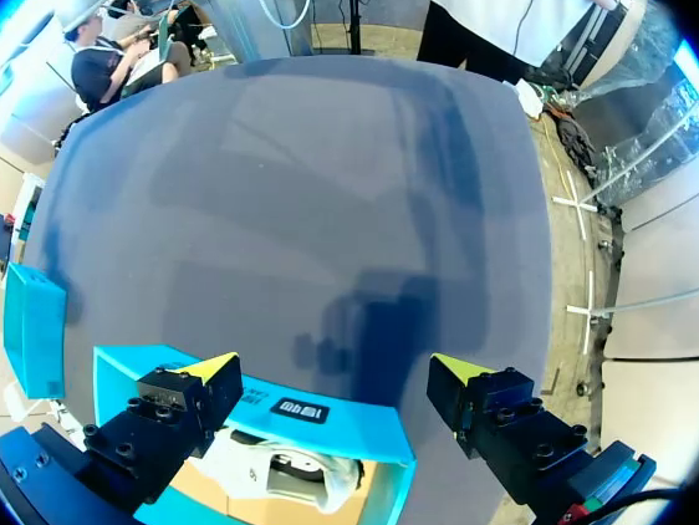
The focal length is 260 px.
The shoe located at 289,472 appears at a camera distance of 237 mm.
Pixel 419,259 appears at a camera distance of 344 mm.
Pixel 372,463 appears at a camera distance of 275 mm.
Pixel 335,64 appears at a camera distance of 444 mm.
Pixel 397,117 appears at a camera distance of 400 mm.
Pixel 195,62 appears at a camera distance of 1565 mm.
